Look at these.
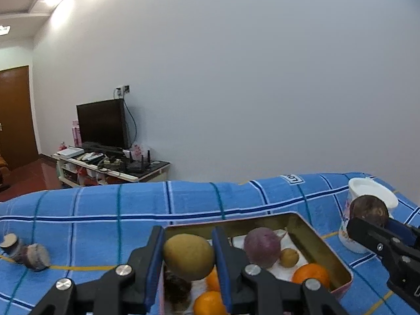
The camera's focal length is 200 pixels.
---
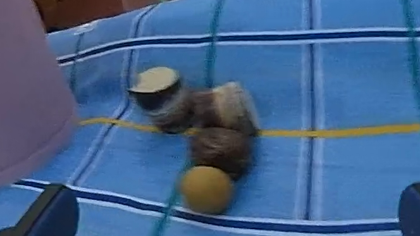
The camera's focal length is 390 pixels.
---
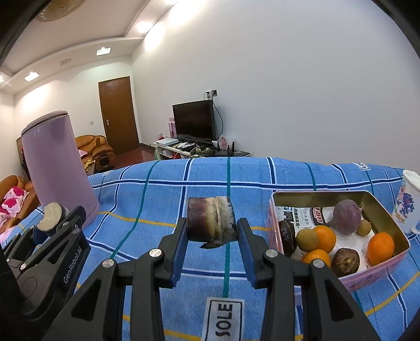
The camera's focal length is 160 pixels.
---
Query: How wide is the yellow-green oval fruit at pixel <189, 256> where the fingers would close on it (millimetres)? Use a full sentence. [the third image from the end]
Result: The real width of the yellow-green oval fruit at pixel <189, 256> is roughly 27 mm.
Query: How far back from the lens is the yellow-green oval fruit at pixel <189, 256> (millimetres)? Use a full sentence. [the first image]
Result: Measured from the camera, the yellow-green oval fruit at pixel <189, 256> is 98 mm away.
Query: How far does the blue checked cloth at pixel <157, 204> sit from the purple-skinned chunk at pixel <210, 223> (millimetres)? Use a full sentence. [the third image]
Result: The segment joining the purple-skinned chunk at pixel <210, 223> and the blue checked cloth at pixel <157, 204> has a length of 194 mm.
